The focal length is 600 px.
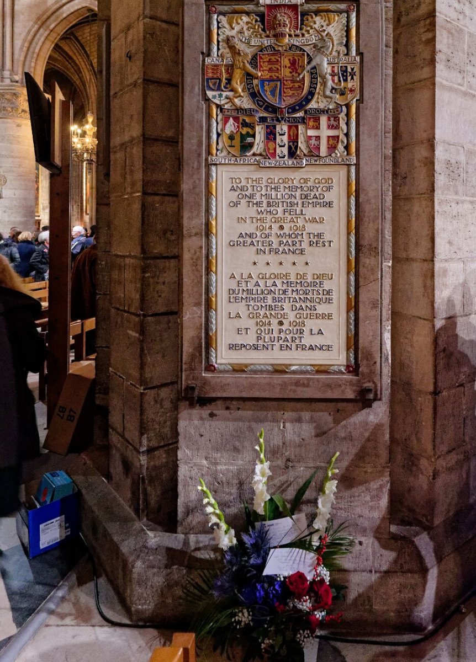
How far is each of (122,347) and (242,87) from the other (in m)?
1.42

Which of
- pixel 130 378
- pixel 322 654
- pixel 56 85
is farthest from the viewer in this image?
pixel 56 85

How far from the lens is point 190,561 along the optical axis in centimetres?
278

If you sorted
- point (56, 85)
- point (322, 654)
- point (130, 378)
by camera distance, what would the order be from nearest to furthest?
1. point (322, 654)
2. point (130, 378)
3. point (56, 85)

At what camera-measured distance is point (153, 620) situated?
2789mm

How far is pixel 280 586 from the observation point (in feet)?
8.13

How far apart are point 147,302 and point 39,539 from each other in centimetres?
156

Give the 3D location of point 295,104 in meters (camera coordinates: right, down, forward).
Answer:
(0.27, -1.04, 2.76)

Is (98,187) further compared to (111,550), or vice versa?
(98,187)

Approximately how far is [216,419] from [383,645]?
1.25 m

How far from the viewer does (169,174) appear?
117 inches

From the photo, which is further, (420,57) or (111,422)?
(111,422)

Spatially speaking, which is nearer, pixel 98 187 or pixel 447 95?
pixel 447 95

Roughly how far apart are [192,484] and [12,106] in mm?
13054

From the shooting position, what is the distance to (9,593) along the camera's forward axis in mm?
3068

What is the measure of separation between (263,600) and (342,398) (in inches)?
37.6

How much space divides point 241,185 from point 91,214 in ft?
73.8

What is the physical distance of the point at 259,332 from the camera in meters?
2.87

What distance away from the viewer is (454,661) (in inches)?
101

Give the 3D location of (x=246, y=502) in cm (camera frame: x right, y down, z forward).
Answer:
(4, 83, 291)

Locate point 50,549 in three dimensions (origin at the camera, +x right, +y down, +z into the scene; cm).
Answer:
(-108, 126, 346)

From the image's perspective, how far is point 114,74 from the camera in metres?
3.16

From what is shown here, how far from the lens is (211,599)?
8.64 feet
